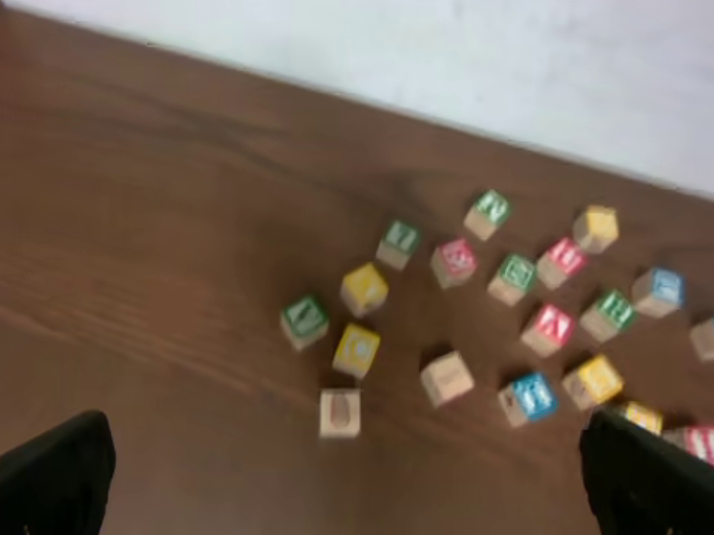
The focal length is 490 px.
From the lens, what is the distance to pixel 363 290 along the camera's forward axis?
42.6 centimetres

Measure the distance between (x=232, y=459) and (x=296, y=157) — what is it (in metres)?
0.305

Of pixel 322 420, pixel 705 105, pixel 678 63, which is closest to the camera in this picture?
pixel 322 420

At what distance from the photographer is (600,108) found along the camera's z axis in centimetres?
50.9

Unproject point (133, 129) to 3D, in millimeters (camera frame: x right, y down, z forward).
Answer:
(-239, -146, 510)

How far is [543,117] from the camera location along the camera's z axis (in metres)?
0.537

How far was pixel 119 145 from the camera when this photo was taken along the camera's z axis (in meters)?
0.501

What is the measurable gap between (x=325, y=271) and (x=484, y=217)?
0.539ft

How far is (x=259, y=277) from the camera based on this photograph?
453 mm

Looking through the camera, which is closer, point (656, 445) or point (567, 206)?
point (656, 445)

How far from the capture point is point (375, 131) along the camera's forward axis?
21.69 inches

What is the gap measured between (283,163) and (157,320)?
0.679ft

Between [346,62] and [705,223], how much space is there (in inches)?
17.25

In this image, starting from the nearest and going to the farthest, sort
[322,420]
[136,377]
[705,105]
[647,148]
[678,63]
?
[322,420], [136,377], [678,63], [705,105], [647,148]

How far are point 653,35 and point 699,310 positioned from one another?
269 mm

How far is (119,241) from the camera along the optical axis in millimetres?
451

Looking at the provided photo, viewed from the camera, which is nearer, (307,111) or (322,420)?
(322,420)

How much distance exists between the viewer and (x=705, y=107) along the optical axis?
480mm

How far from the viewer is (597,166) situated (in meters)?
0.570

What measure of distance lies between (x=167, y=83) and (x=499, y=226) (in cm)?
40.1

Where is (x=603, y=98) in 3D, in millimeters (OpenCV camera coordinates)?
(249, -171, 498)

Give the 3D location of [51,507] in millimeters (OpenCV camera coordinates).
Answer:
(-52, 41, 81)

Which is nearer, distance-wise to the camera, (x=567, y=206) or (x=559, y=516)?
(x=559, y=516)
